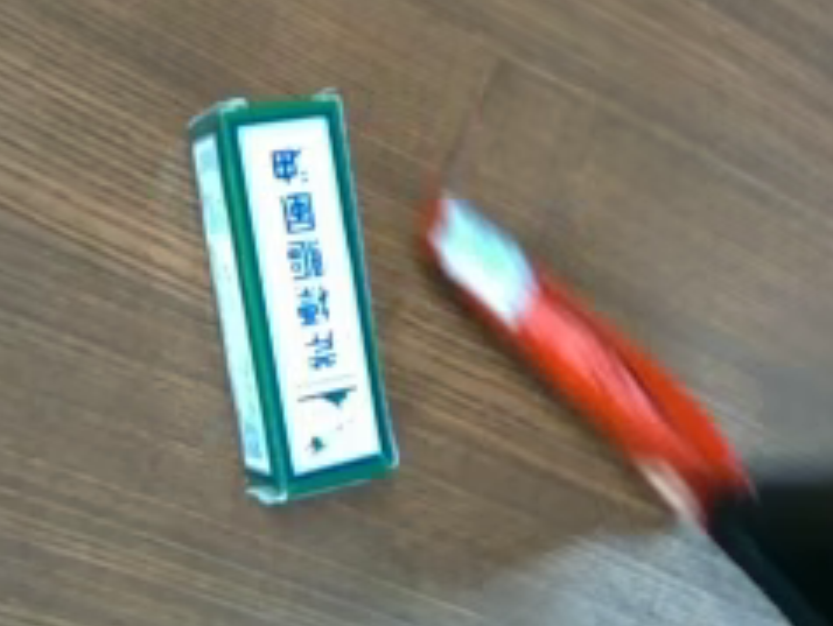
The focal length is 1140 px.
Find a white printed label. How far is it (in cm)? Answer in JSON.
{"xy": [295, 187], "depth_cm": 27.2}
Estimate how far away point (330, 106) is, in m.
0.277
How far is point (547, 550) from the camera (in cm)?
32.4
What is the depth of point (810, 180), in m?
0.361
